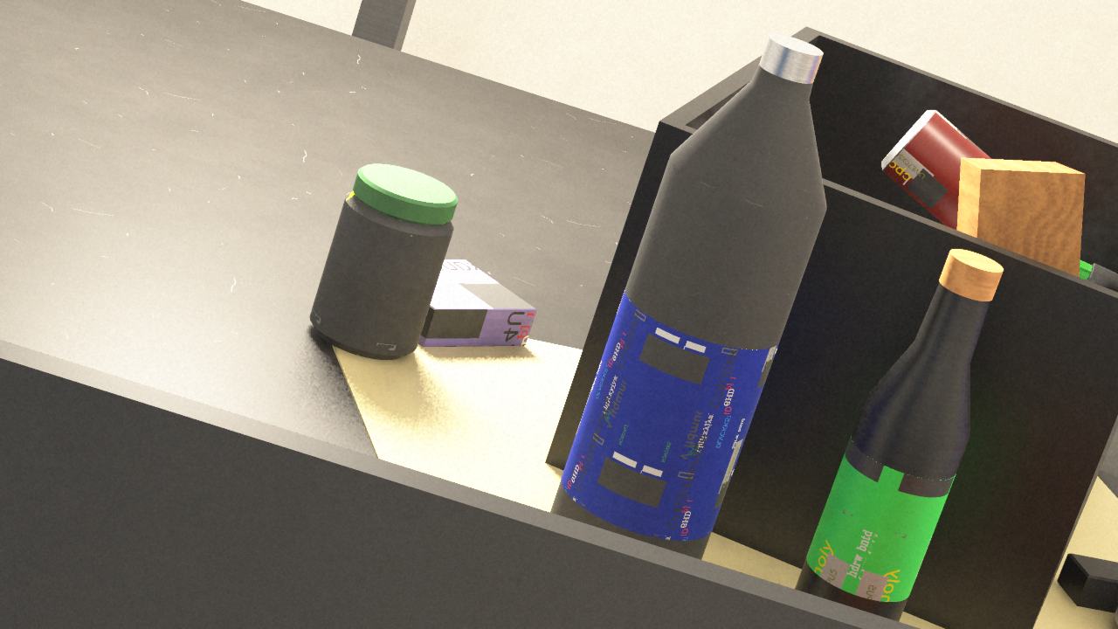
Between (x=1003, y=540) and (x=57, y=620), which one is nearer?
(x=57, y=620)

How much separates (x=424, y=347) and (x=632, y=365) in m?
0.33

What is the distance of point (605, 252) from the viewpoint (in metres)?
2.17

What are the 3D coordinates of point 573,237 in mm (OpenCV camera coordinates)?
(11, -58, 2182)

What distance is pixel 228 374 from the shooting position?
1.72m

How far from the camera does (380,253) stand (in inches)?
70.13

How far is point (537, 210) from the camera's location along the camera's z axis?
2217mm

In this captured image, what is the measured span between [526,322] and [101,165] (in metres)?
0.32

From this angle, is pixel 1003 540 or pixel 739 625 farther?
pixel 1003 540

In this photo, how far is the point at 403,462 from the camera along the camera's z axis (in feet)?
5.48

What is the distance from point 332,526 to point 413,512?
3.6 cm

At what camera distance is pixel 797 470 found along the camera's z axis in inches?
66.67

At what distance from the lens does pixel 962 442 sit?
1.57 metres

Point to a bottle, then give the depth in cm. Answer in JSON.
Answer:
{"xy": [702, 314], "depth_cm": 153.3}

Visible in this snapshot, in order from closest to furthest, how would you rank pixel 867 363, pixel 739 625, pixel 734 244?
pixel 739 625
pixel 734 244
pixel 867 363

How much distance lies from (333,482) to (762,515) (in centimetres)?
49.5

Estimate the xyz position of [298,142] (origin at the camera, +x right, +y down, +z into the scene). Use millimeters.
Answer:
(-195, -128, 2191)

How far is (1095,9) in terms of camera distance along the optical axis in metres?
5.03
